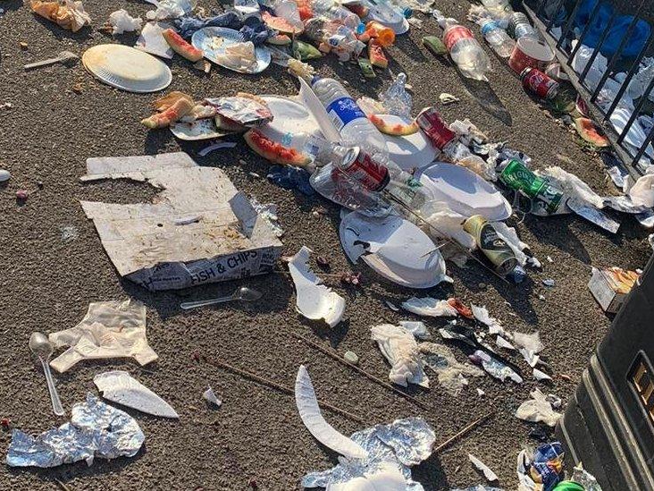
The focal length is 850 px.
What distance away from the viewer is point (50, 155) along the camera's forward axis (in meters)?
4.27

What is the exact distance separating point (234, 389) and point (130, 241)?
0.90 metres

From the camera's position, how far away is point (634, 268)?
15.9 ft

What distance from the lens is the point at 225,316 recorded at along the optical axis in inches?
146

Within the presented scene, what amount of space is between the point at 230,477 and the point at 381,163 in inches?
78.4

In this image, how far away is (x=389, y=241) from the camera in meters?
4.27

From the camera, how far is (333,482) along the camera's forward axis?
123 inches

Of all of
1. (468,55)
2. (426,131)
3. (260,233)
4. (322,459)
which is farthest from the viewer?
(468,55)

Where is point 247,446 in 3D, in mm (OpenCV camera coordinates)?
(-301, 758, 3229)

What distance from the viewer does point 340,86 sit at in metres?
5.16

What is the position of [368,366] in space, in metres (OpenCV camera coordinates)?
(0.18, 0.53, 3.71)

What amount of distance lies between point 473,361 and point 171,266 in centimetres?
143

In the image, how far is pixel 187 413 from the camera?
3280mm

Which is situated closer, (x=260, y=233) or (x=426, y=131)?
(x=260, y=233)

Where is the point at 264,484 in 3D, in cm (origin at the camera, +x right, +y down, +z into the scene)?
(-23, 87, 312)

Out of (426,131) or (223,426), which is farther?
(426,131)

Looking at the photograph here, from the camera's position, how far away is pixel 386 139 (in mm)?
4958

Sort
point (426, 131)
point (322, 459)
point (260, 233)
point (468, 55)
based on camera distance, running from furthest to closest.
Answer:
point (468, 55)
point (426, 131)
point (260, 233)
point (322, 459)

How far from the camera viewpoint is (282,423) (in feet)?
11.0

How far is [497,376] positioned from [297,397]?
3.21 ft

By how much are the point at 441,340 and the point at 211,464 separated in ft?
4.28

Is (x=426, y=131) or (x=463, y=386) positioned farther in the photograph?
(x=426, y=131)

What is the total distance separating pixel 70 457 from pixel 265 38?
11.0 ft
